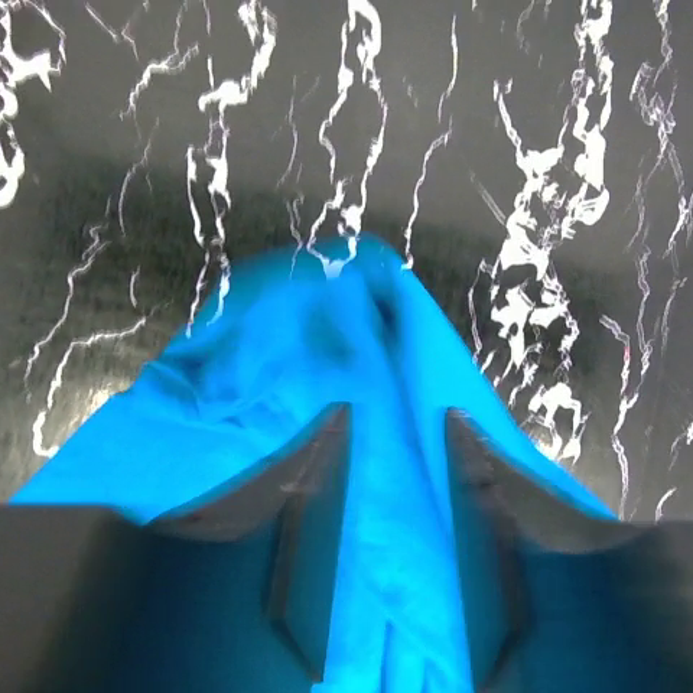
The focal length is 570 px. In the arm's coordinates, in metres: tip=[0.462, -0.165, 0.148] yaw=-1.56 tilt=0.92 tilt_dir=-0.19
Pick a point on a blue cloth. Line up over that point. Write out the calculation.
Blue cloth: at (301, 340)
Spot straight below the gripper: (327, 398)
Gap right in the image ≈ -0.015 m
Gap up in the image ≈ 0.028 m
Image right, in the arm's axes = (cos(yaw), sin(yaw)) = (cos(-1.56), sin(-1.56)) = (0.011, -1.000)
Image up, in the arm's axes = (-sin(yaw), cos(yaw)) = (1.000, 0.011)
Move = gap right * image right + gap up * image up = -0.015 * (0.011, -1.000) + 0.028 * (1.000, 0.011) = (0.028, 0.015) m
Goal = tip + move = (0.462, -0.165) + (0.028, 0.015) = (0.490, -0.150) m
Distance to move = sqrt(0.028^2 + 0.015^2) = 0.032 m
Lined up to begin with (within 0.02 m)? 0.032 >= 0.02, so no
